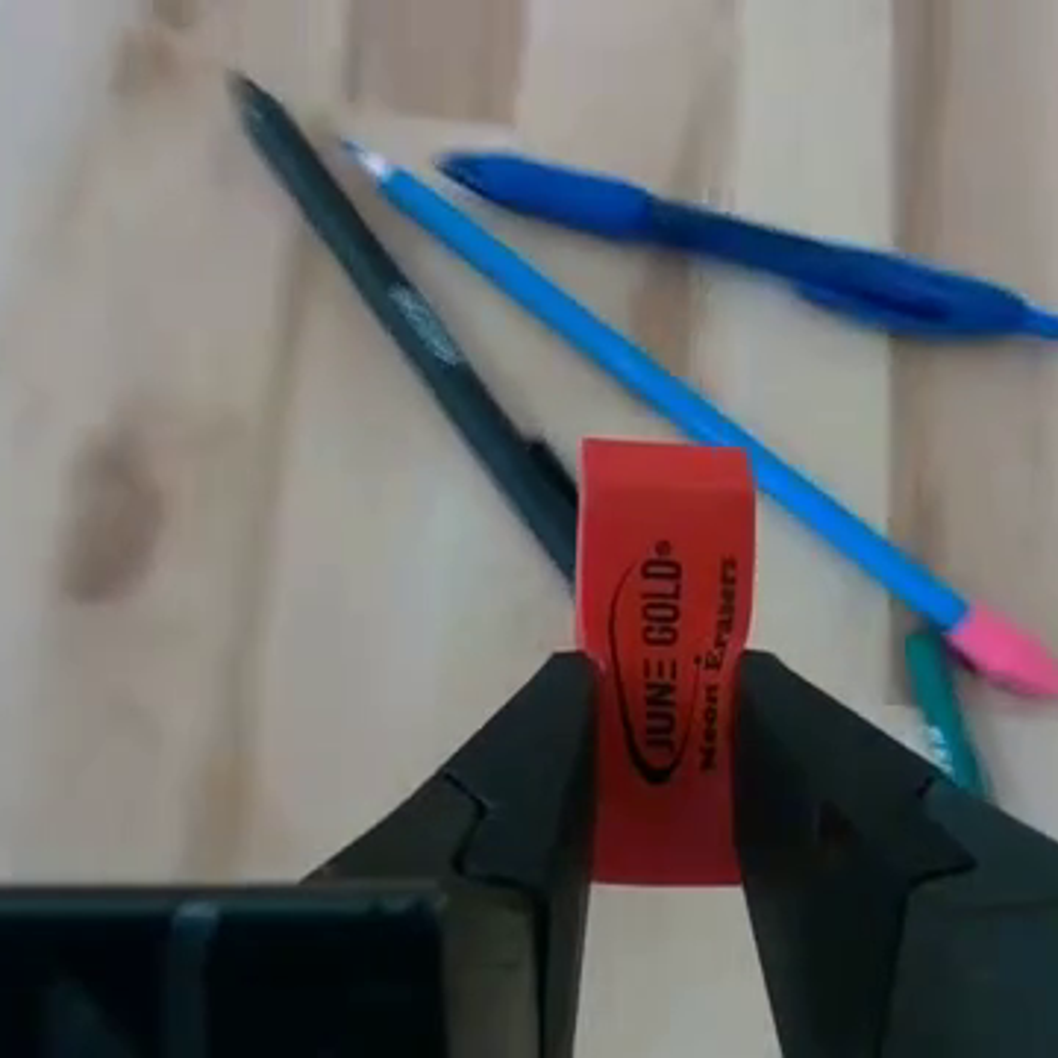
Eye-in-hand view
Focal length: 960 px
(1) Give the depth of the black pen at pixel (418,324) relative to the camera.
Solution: I'd estimate 19.6 centimetres.
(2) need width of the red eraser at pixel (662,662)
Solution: The red eraser at pixel (662,662): about 1.5 centimetres.
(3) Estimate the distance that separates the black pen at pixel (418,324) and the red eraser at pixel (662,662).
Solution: Close to 12.3 centimetres.
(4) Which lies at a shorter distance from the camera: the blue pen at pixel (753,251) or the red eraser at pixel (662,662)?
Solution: The red eraser is closer.
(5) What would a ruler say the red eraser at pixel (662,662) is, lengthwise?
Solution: Somewhere around 4.5 centimetres.
